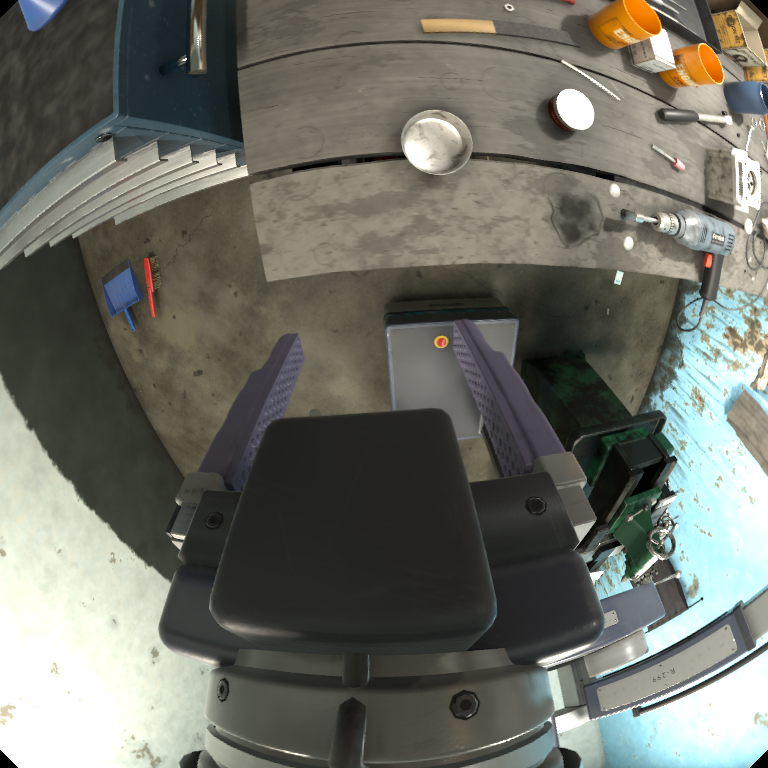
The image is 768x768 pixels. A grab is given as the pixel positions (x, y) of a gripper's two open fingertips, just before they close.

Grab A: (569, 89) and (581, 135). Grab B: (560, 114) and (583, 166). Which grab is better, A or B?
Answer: A

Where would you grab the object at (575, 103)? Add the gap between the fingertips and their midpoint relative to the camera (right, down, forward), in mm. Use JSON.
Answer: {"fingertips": [[553, 86], [579, 137]], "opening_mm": 84, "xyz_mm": [256, -380, 278]}

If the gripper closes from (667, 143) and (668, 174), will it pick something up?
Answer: Yes

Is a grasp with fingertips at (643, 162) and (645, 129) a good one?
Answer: No

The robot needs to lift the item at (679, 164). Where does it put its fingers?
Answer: [[667, 175], [670, 143]]

